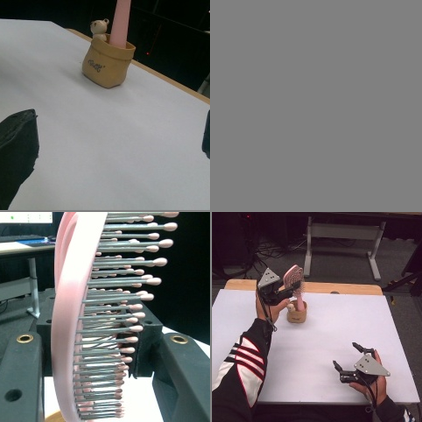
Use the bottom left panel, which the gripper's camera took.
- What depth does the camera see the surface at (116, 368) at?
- Close to 0.09 m.
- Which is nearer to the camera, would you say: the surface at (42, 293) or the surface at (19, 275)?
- It looks like the surface at (19, 275) is nearer.
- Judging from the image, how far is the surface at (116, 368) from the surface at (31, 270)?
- I get 1.69 m.
